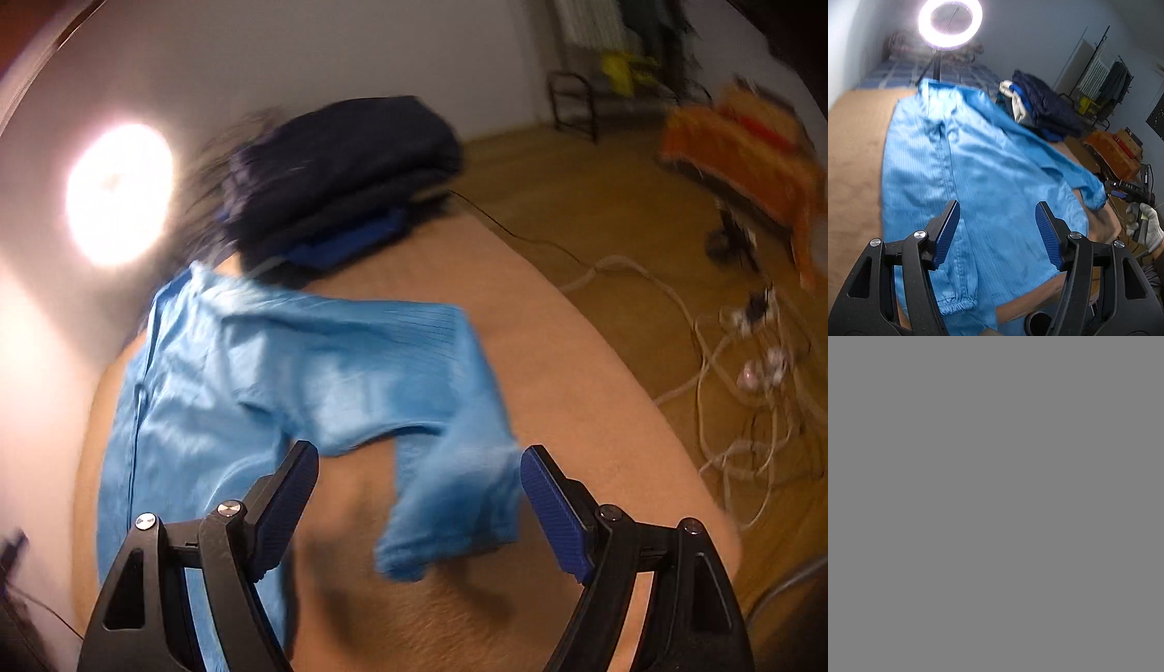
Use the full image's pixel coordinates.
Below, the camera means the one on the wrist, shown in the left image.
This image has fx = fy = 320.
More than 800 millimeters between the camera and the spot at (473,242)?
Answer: No.
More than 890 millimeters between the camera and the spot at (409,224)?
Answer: No.
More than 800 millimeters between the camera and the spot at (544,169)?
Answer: Yes.
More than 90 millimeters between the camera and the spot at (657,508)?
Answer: Yes.
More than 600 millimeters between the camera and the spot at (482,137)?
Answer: Yes.
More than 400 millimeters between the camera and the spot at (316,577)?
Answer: No.
